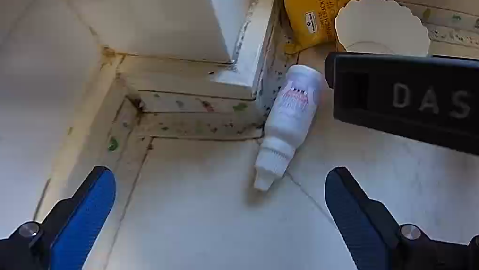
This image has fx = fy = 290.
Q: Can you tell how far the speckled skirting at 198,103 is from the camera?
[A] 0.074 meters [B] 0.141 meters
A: B
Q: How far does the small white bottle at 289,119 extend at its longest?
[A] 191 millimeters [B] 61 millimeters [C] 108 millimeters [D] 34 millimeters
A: B
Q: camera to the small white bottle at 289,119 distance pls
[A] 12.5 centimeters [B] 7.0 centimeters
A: A
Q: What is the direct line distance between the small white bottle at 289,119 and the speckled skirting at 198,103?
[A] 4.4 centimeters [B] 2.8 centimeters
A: A
